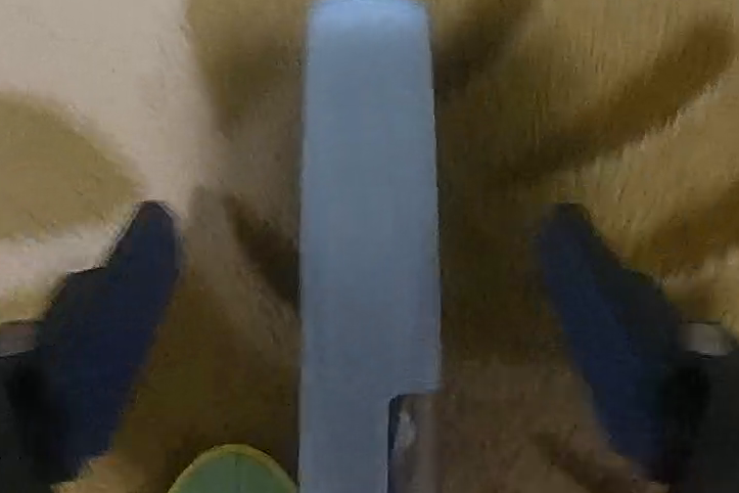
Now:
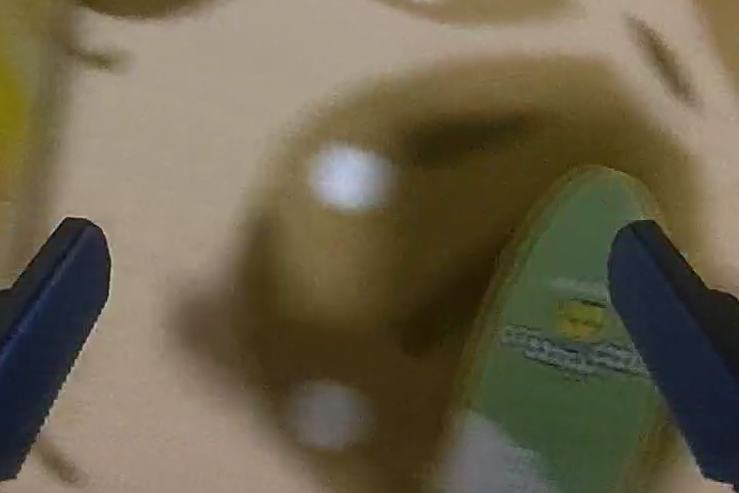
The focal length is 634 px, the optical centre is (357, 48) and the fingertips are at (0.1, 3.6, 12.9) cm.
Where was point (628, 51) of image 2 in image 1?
[209, 253]
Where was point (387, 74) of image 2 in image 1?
out of view
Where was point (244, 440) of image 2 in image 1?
out of view
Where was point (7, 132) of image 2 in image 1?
out of view
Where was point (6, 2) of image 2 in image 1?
out of view
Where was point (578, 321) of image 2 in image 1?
out of view
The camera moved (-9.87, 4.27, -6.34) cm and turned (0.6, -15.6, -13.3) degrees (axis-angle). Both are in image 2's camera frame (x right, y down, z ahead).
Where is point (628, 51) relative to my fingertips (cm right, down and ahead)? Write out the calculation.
Same point in image 1: (209, 253)
Lens distortion: too large to triangulate
Estimated depth ≈ 20.6 cm
Right of the camera ≈ 9.4 cm
Down from the camera ≈ 0.1 cm
From the fingertips = (right, down, depth) − fingertips = (9.4, 0.1, 20.6) − (0.1, 3.6, 12.9) = (9.3, -3.5, 7.7) cm
If I closed now, would that point be between the fingertips? no
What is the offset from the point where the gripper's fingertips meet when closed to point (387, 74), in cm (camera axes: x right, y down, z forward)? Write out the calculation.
Same point in image 1: out of view, so can't triangulate
Estimated depth ≈ 22.0 cm
Right of the camera = (x − centre x) × depth ÷ focal length = (387 − 357) × 22.0 ÷ 634 = 1.0 cm
Down from the camera = (y − centre y) × depth ÷ focal length = (74 − 48) × 22.0 ÷ 634 = 0.9 cm
From the fingertips = (right, down, depth) − fingertips = (1.0, 0.9, 22.0) − (0.1, 3.6, 12.9) = (0.9, -2.7, 9.1) cm
If I closed now, would that point be between the fingertips? no
